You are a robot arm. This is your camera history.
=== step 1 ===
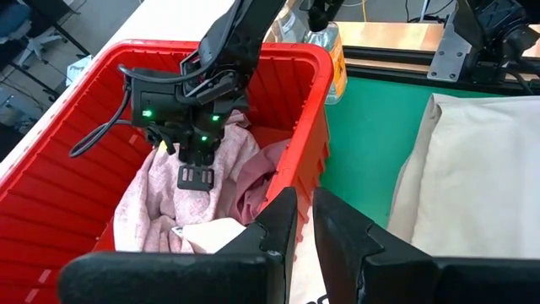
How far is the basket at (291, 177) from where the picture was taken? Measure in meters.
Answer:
~0.282 metres
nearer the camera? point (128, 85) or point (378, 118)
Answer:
point (128, 85)
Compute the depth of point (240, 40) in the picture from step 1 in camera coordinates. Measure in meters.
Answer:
~0.292 metres
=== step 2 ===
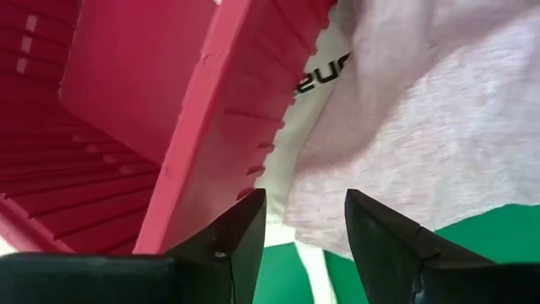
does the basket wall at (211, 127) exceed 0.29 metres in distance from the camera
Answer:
no
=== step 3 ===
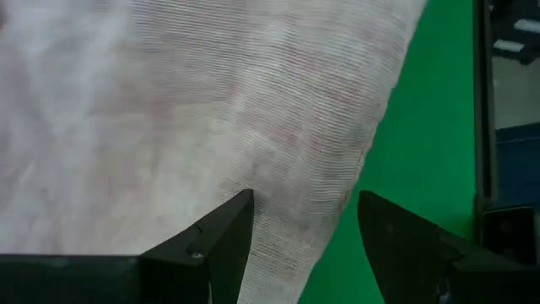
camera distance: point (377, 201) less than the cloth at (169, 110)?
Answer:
yes
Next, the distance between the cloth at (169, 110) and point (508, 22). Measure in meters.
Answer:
~0.580 metres
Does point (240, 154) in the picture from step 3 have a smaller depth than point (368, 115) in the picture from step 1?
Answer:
yes
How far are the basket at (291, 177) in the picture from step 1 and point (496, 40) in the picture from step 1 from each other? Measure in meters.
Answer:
~0.361 metres
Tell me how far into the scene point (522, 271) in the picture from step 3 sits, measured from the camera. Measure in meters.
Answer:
~0.041 metres
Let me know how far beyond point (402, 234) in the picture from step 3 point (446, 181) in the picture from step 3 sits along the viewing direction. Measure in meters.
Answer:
~0.161 metres
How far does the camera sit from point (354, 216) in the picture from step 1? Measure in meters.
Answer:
~0.079 metres
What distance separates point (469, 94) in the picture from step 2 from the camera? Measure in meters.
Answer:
~0.204 metres
